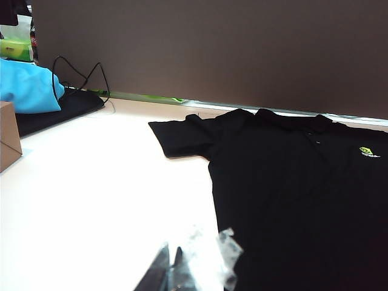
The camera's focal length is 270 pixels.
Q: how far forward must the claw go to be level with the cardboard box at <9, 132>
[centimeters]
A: 30.7
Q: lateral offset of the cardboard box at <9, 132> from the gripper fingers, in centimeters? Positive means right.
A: -27.9
